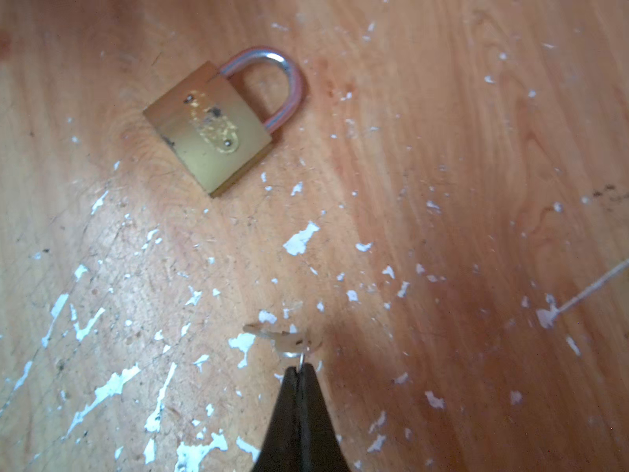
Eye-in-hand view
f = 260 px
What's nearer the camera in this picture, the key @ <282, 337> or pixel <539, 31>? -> the key @ <282, 337>
